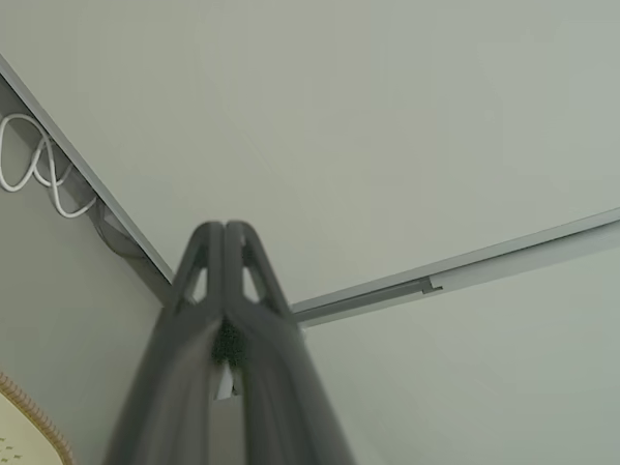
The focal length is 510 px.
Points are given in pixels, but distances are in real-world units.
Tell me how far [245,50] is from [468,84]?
0.975ft

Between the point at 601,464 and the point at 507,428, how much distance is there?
10.37 inches

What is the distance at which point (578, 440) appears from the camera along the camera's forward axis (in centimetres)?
116.9

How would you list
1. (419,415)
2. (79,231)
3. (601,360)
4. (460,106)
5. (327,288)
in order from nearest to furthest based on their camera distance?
1. (460,106)
2. (79,231)
3. (327,288)
4. (601,360)
5. (419,415)

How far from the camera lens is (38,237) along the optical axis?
2.314ft

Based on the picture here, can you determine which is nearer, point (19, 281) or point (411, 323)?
point (19, 281)

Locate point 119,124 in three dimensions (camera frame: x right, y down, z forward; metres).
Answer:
(-0.277, -0.158, 0.703)

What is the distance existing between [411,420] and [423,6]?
0.857 meters

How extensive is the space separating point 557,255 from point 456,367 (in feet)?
0.969

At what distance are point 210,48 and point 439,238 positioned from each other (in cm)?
46.6

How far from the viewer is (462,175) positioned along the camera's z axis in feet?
2.543

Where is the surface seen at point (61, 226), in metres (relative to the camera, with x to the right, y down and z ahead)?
(-0.395, -0.008, 0.761)

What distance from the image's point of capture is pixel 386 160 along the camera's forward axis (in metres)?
0.753

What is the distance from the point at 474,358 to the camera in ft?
3.335

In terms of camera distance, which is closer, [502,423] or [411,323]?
[411,323]

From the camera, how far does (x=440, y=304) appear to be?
36.68 inches

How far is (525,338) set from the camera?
978 mm

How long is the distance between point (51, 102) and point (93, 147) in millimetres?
90

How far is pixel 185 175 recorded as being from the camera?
0.761 meters

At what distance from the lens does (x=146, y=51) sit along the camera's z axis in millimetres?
638

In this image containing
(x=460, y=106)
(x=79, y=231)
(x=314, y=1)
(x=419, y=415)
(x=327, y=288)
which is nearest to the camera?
(x=314, y=1)

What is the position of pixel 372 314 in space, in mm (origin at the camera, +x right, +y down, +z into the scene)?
(111, 148, 947)

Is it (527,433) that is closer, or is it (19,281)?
(19,281)
